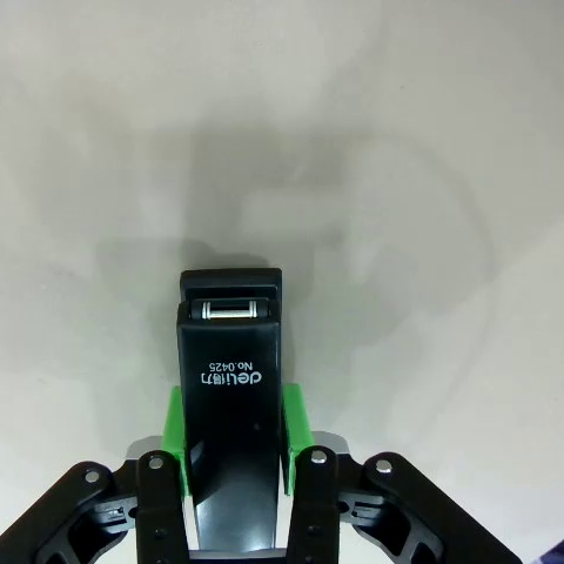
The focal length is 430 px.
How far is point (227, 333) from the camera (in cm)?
11.0
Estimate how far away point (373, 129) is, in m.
0.119
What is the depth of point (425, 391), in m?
0.167
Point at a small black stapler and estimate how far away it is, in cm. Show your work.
Pixel: (230, 388)
Edges: (182, 411), (283, 408)
Span in pixels = √((283 - 182)² + (411 - 408)²) = 101 px
Actual span ≈ 2.8 cm
Depth = focal length × actual span / span in pixels = 430 × 2.8 / 101 = 11.9 cm
